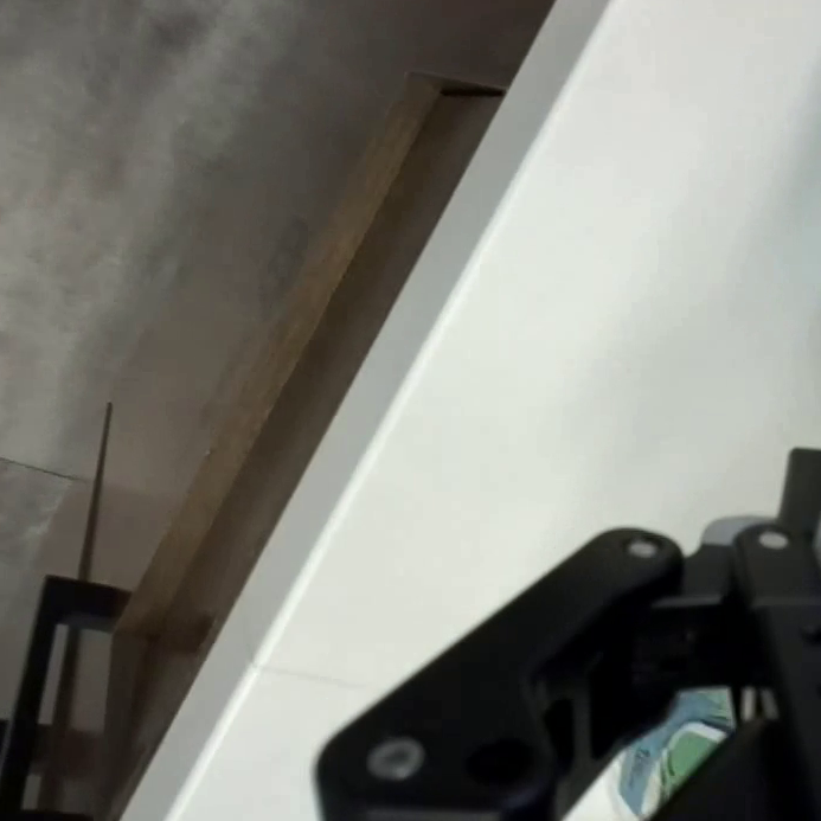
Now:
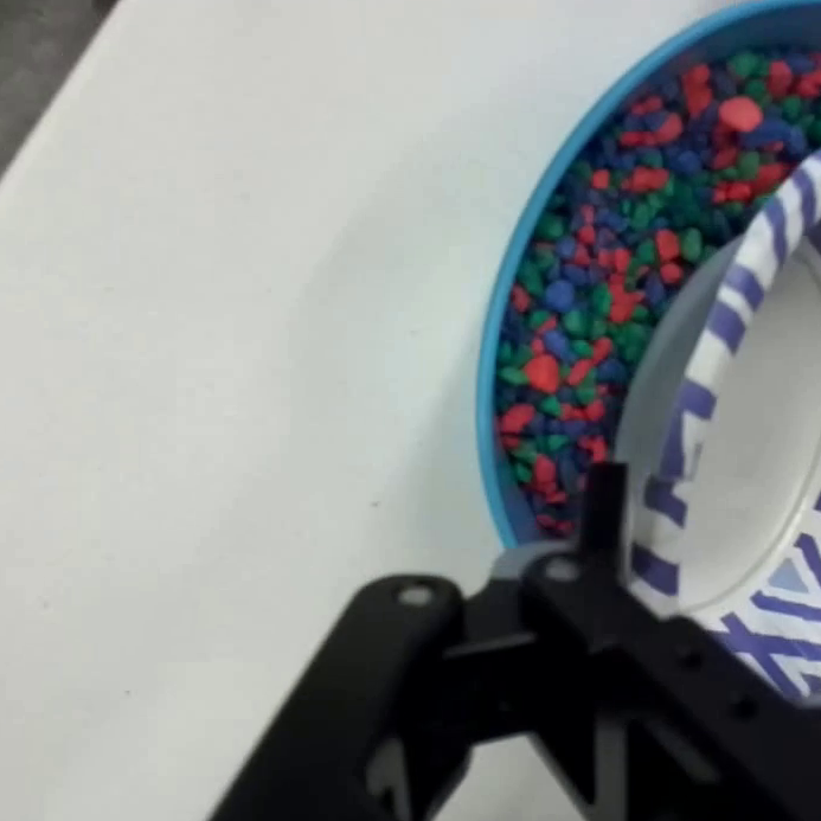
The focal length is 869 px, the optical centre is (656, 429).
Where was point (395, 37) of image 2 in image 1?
out of view
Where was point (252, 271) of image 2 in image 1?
[771, 62]
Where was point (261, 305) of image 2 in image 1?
[774, 92]
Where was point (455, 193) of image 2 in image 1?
out of view
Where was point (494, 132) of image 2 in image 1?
out of view
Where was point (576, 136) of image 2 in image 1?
out of view
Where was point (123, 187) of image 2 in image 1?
out of view
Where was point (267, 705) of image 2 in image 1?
[739, 458]
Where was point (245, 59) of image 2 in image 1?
out of view
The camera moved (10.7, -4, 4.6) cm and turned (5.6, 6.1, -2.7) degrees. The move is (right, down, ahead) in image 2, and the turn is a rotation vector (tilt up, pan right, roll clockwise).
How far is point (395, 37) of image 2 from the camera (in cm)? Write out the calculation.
Match in image 1: out of view, so can't triangulate
Estimated depth ≈ 20.8 cm
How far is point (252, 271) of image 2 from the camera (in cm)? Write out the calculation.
Match in image 1: (771, 62)
Lens distortion: small
With the camera's turn undone = (771, 62) rotated by (-5.6, -6.1, 2.7) degrees = (690, 165)
Parallax in x = 690 - 252 = 438 px
Pixels from centre = 690 - 656 = 34 px
Depth = (focal length · move right - pixels from centre · move ahead) / parallax = (869 · 10.7 - 34 · 4.6) / 438 = (9298.3 - 156.4) / 438 = 9141.9 / 438 = 20.9 cm
